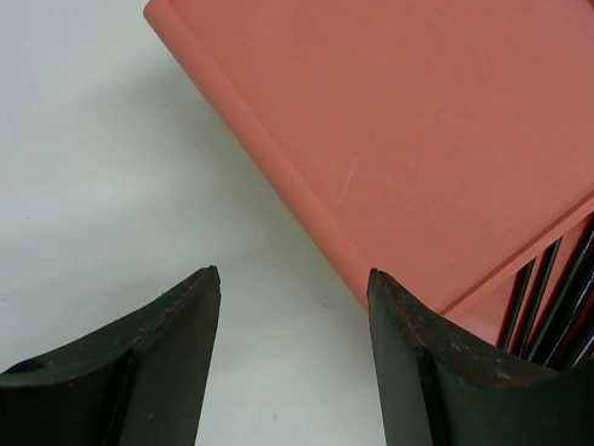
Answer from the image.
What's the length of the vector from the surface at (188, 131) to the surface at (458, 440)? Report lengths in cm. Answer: 32.9 centimetres.
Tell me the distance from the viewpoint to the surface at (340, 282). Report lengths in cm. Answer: 36.1 centimetres.
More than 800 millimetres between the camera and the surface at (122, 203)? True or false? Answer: False.
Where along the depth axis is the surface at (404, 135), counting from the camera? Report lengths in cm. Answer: 21.6 centimetres.
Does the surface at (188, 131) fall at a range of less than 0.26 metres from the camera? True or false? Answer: False.
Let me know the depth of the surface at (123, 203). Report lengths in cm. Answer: 35.8 centimetres.
